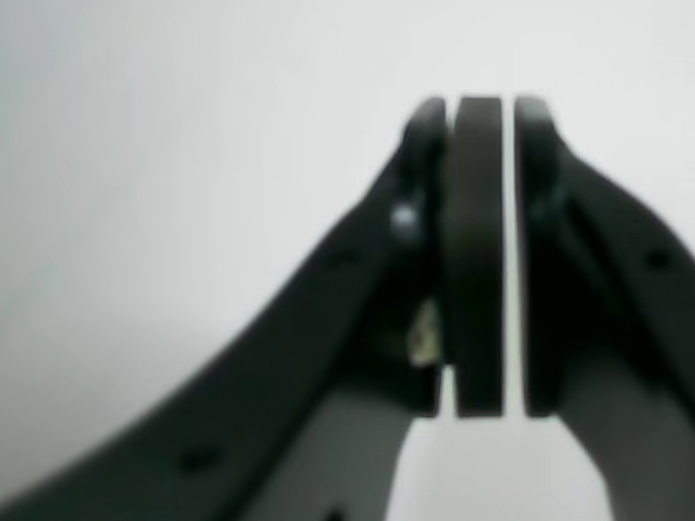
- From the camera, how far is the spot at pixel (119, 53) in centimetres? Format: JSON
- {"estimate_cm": 29.7}
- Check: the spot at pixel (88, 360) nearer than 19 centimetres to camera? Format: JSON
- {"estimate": false}
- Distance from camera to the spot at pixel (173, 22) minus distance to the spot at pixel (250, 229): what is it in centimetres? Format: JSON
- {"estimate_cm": 4.2}
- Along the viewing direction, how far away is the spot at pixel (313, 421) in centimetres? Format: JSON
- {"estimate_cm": 6.8}
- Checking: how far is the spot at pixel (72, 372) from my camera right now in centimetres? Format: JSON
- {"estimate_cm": 24.7}
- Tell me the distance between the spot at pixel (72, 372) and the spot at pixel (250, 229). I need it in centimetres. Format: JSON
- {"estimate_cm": 6.5}
